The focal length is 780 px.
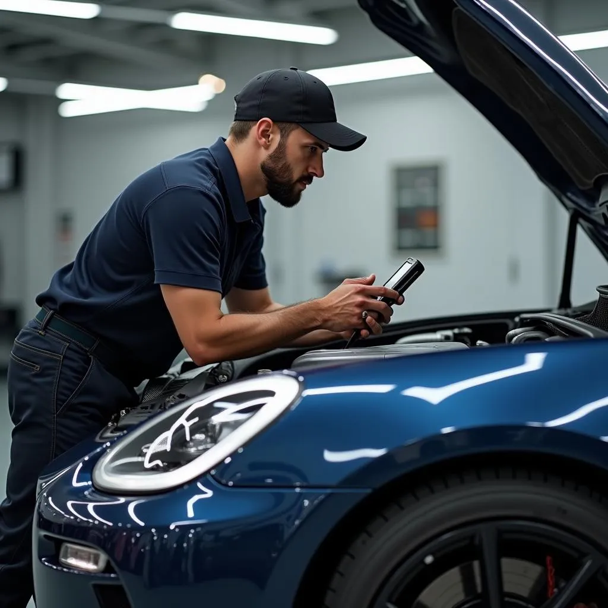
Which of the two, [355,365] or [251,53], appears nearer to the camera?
[355,365]

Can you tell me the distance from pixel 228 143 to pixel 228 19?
16.6ft

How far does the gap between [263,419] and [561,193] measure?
1316 millimetres

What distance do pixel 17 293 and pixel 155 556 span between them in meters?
10.2

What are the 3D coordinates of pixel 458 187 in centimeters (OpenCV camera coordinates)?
(149, -112, 749)

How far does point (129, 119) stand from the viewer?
971 cm

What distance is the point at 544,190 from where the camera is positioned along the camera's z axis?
22.8ft

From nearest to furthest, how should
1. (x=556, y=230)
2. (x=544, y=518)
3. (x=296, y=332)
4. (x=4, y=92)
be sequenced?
(x=544, y=518), (x=296, y=332), (x=556, y=230), (x=4, y=92)

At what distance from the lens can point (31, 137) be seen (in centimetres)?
1014

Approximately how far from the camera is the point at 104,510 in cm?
112

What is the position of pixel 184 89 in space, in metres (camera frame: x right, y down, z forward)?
(-1.34, -2.42, 8.79)

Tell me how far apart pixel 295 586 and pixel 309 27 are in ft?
20.3

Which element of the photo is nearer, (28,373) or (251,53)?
(28,373)

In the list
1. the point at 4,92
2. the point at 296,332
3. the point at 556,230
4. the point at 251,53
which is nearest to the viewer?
the point at 296,332

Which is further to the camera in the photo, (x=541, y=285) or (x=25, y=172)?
(x=25, y=172)

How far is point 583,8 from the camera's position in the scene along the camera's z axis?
21.0ft

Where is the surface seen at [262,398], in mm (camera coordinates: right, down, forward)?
(-61, 139, 1141)

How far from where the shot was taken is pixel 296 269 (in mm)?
8430

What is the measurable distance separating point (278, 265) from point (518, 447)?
7460 mm

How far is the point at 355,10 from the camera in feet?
25.0

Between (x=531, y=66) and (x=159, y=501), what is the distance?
0.91 meters

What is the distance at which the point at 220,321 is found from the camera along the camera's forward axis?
157 cm

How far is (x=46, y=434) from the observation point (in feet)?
5.41
